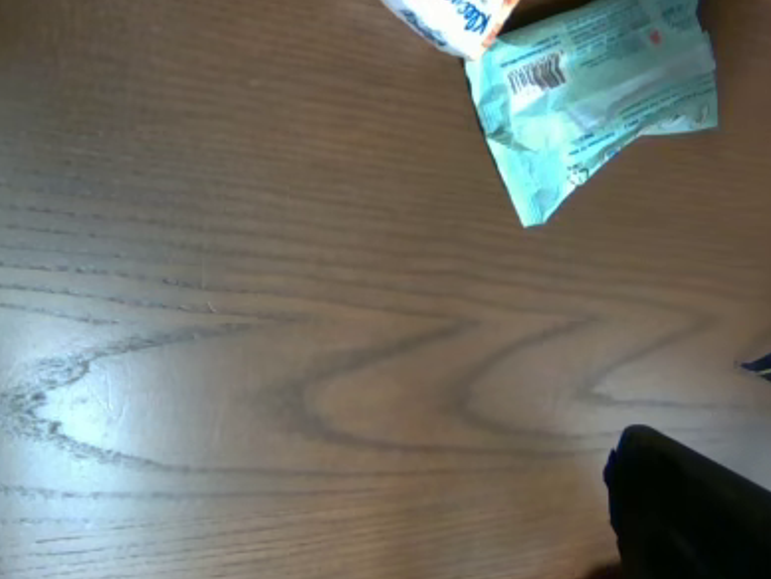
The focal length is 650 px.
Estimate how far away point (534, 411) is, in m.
0.36
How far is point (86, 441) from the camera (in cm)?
26.0
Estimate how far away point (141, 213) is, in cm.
23.8
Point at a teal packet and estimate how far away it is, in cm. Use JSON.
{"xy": [595, 78], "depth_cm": 26.0}
